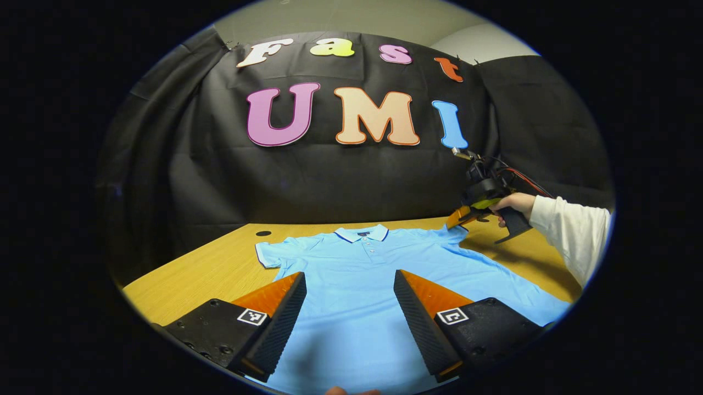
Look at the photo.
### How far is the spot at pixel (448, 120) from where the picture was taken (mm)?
639

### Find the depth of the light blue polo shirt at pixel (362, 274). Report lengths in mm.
282

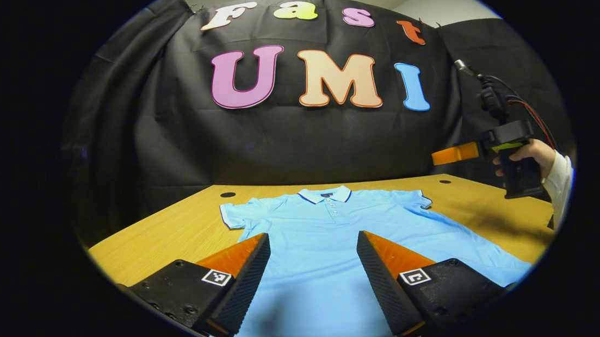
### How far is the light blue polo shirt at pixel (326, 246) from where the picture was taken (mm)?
236

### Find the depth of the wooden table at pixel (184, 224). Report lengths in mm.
302

